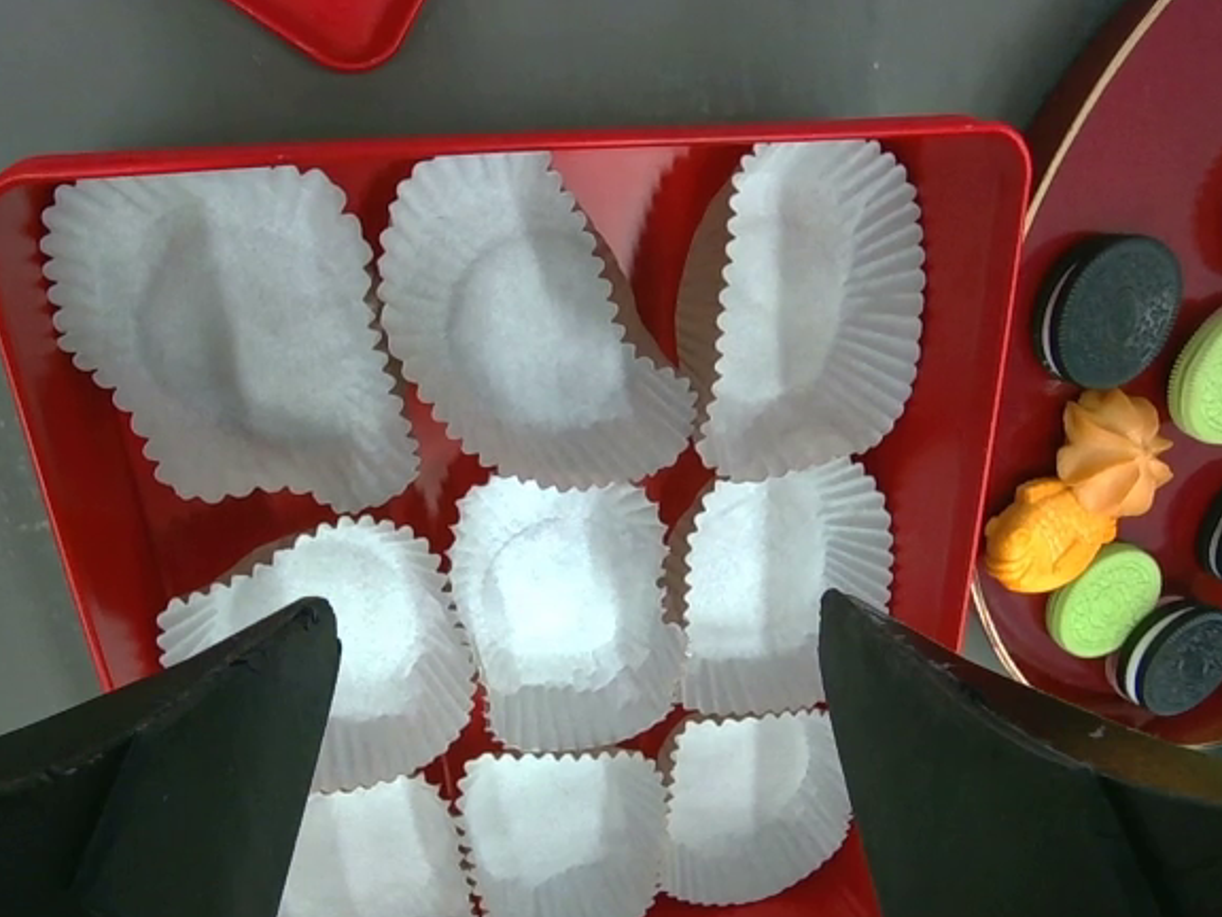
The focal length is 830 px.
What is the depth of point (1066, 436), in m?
0.275
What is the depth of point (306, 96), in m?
0.186
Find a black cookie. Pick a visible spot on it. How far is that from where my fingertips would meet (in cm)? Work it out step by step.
Where the fingertips would meet: pixel (574, 615), depth ≈ 14.9 cm
Black cookie: pixel (1106, 306), depth ≈ 24.5 cm
Forward = object depth - fingertip depth = 24.5 - 14.9 = 9.6 cm
Right of the fingertips ≈ 15.9 cm
Down from the fingertips ≈ -7.9 cm
Total distance = sqrt(forward^2 + right^2 + down^2) = sqrt(9.6^2 + 15.9^2 + (-7.9)^2) = 20.2 cm
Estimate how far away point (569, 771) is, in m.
0.269
